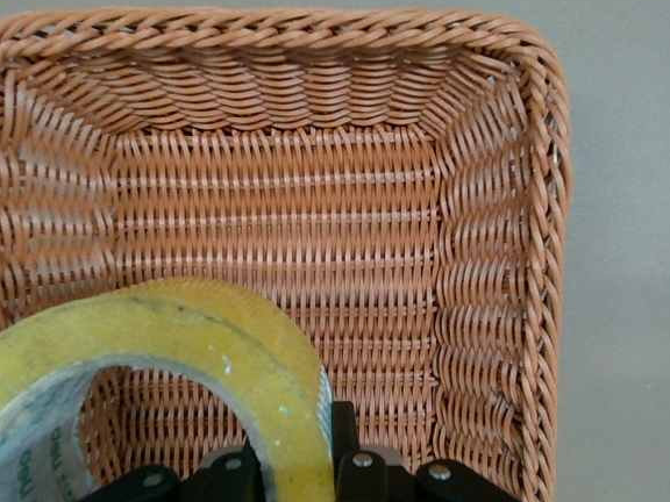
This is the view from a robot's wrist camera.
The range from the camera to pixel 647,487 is 25.5 cm.
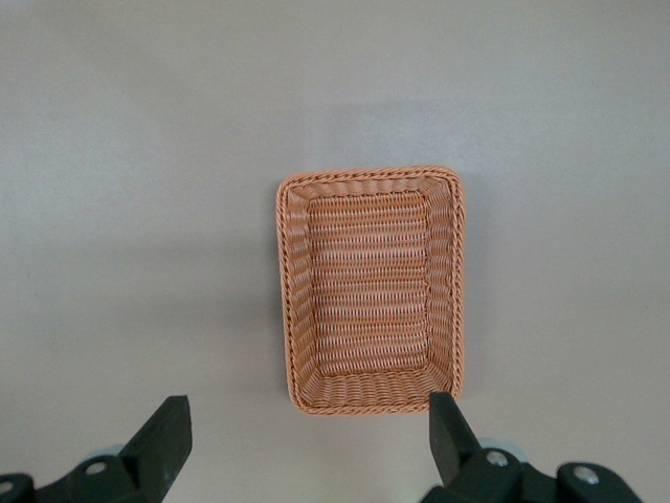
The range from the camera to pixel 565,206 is 58.1 cm.
